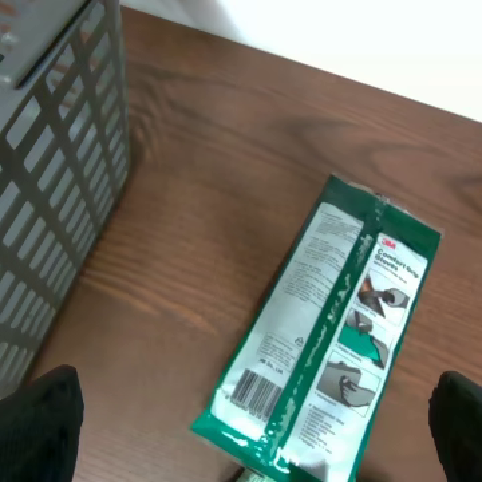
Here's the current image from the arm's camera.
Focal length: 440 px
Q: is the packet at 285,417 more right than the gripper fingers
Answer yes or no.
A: Yes.
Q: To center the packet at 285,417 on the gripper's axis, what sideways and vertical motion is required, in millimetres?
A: Right: 22mm / down: 219mm.
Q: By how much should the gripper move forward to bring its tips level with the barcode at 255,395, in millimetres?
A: 201mm.
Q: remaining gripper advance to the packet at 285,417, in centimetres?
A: 19.0cm.
